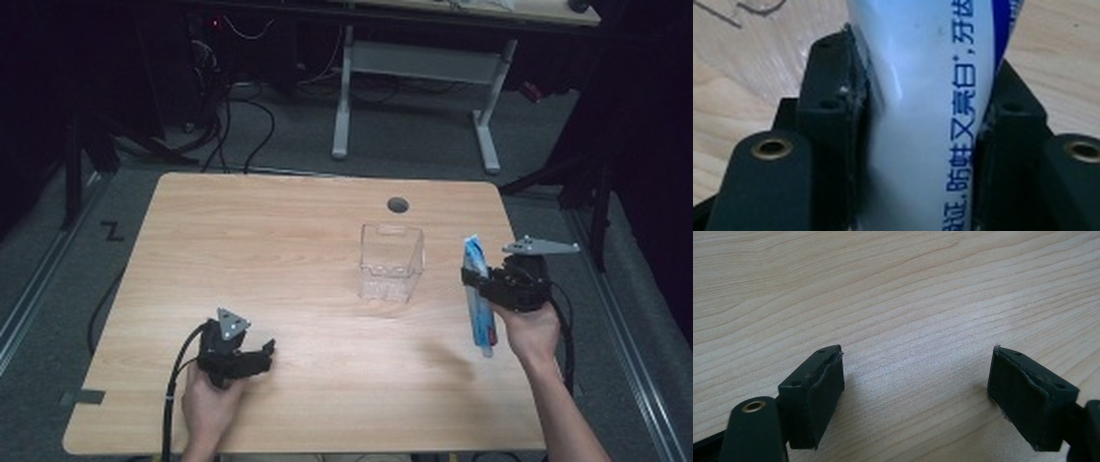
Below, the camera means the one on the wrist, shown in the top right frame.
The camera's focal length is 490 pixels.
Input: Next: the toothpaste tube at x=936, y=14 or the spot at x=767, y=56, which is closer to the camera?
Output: the toothpaste tube at x=936, y=14
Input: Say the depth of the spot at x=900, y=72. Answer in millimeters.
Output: 70 millimeters
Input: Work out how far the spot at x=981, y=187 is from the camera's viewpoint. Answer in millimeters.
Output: 83 millimeters
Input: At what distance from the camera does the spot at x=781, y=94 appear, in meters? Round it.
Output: 0.24 meters
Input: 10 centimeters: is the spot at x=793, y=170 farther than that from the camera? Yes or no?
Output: no
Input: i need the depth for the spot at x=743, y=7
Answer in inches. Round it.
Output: 6 inches
